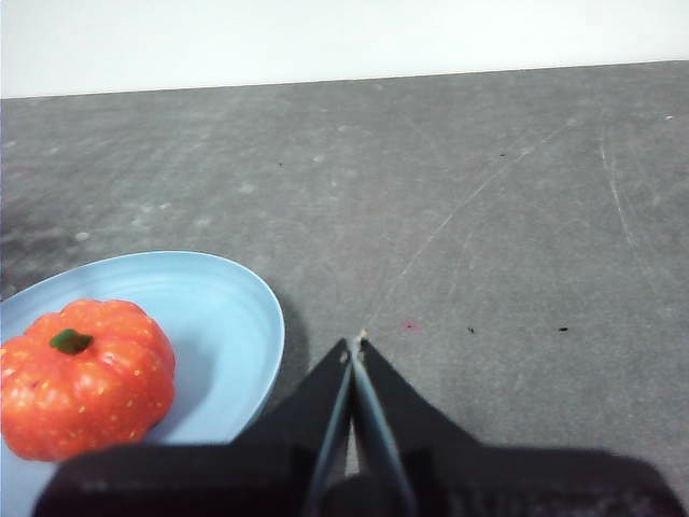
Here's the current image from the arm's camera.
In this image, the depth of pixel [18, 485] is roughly 22.8 cm.
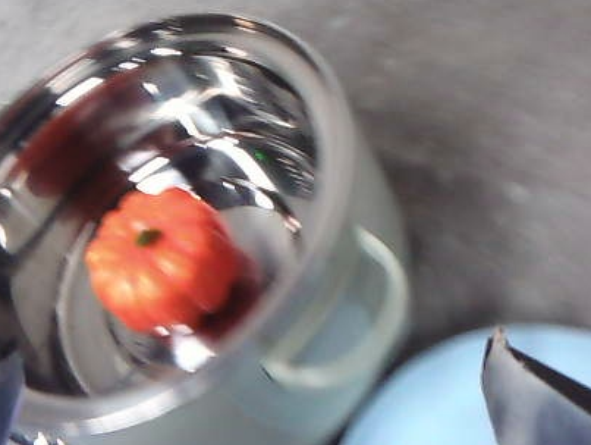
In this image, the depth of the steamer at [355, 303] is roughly 28.6 cm.
